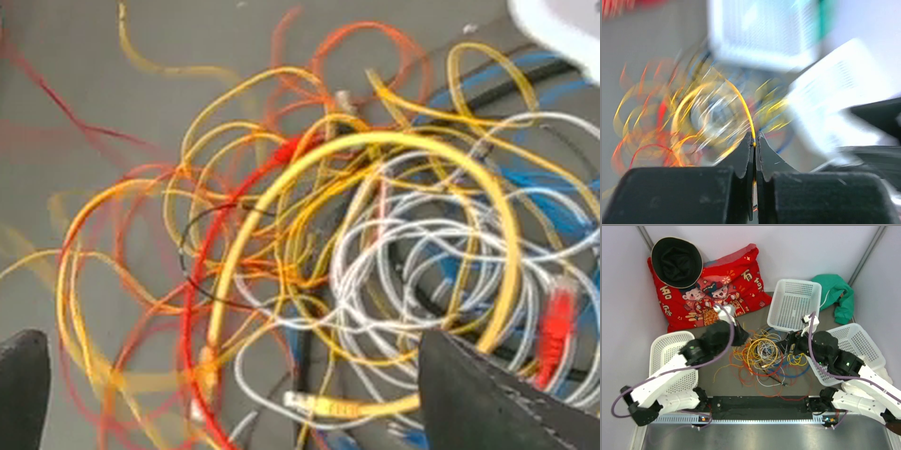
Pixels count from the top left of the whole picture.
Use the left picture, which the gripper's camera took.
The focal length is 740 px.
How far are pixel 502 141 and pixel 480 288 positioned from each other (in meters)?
0.093

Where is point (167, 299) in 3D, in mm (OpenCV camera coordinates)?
(-87, 49, 482)

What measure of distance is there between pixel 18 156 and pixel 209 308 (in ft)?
0.728

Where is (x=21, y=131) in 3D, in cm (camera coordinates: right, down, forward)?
(-22.2, -7.5, 58.0)

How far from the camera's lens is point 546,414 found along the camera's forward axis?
10.0 centimetres

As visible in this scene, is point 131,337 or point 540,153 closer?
point 540,153

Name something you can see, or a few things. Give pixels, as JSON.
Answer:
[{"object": "cables", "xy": [365, 259]}]

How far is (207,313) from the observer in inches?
18.41

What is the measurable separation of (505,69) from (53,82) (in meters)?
0.347

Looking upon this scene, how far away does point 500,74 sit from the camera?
0.459 meters

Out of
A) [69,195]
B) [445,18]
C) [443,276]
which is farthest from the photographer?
[69,195]

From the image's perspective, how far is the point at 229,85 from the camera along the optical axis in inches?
20.71

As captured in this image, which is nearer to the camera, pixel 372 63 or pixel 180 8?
pixel 372 63

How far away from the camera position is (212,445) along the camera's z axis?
0.434 meters

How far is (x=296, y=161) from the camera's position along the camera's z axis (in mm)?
449

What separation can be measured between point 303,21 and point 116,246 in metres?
0.205

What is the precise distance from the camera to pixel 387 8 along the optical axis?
1.657 feet

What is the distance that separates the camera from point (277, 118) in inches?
19.82
